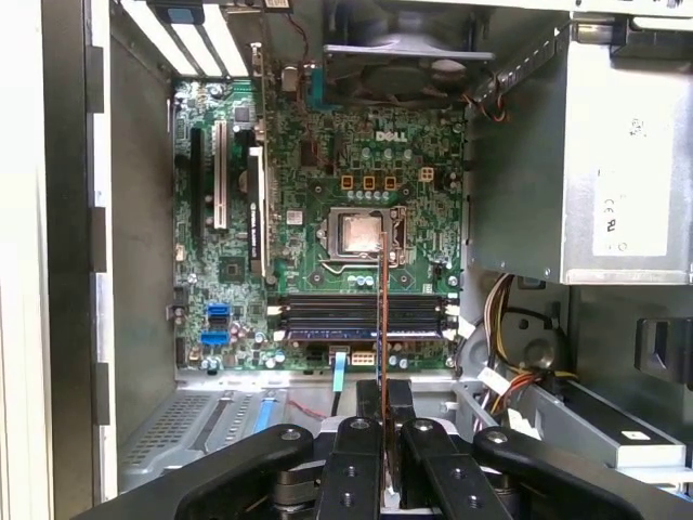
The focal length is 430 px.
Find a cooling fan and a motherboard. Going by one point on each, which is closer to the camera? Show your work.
Cooling fan: at (405, 54), depth ≈ 22.2 cm
Motherboard: at (292, 189), depth ≈ 36.3 cm
Depths: 22.2 < 36.3
Answer: cooling fan
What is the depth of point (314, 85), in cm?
32.9
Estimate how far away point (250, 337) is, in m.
0.368
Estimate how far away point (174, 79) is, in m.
0.350
